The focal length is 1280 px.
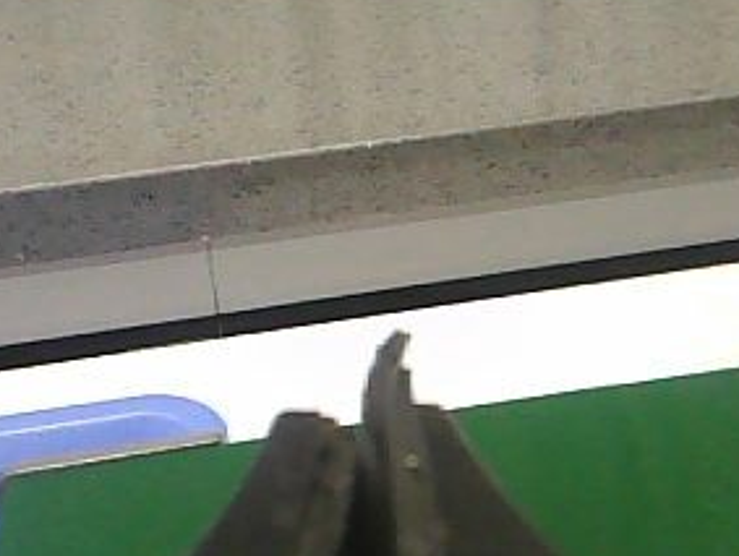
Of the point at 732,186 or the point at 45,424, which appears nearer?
the point at 45,424

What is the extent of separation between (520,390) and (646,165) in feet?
0.420

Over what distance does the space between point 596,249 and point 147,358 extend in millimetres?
223

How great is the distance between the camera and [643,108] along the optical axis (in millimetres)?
594

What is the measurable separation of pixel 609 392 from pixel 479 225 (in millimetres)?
182

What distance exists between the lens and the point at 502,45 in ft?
2.205

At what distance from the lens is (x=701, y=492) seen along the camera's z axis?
400 millimetres

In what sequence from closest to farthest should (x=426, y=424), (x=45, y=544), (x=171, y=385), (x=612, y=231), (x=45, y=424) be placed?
(x=426, y=424) → (x=45, y=544) → (x=45, y=424) → (x=171, y=385) → (x=612, y=231)

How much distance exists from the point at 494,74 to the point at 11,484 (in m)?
0.325

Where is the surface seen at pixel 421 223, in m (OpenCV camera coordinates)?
(0.025, -0.026, 0.609)

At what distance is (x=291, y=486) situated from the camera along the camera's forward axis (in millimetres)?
96

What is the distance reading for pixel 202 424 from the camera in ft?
1.688

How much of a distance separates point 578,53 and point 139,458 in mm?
334

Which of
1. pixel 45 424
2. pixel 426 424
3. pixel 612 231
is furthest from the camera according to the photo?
pixel 612 231

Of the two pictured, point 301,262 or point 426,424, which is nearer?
point 426,424

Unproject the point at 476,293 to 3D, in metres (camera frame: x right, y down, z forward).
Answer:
(0.053, 0.008, 0.634)

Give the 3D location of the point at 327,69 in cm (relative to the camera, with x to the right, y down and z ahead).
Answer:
(-2.2, -10.8, 66.1)

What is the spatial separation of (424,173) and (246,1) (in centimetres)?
23.0

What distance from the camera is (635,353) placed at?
588 millimetres

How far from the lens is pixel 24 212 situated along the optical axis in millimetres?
570

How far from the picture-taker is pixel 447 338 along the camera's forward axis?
1.991 feet

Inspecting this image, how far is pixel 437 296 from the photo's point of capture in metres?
0.633

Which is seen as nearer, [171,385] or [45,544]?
[45,544]
